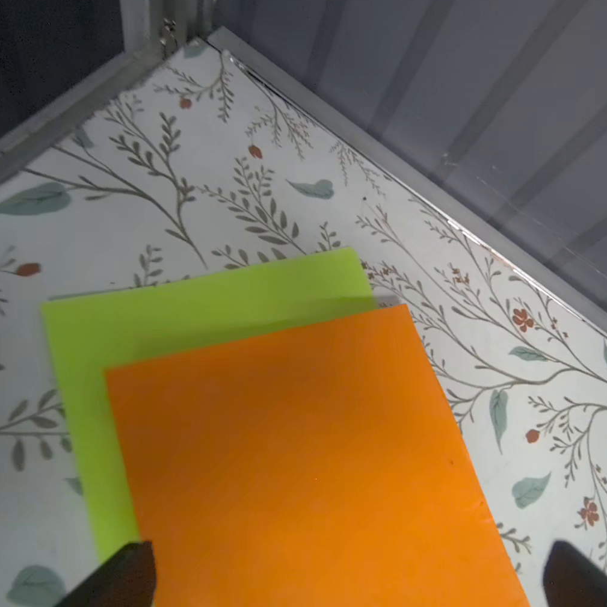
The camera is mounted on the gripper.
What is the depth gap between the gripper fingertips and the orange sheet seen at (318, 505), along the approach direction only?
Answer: about 6.3 cm
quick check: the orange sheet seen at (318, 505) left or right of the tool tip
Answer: left
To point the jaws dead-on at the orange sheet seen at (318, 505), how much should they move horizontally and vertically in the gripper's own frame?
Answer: left 1.1 cm and down 5.4 cm
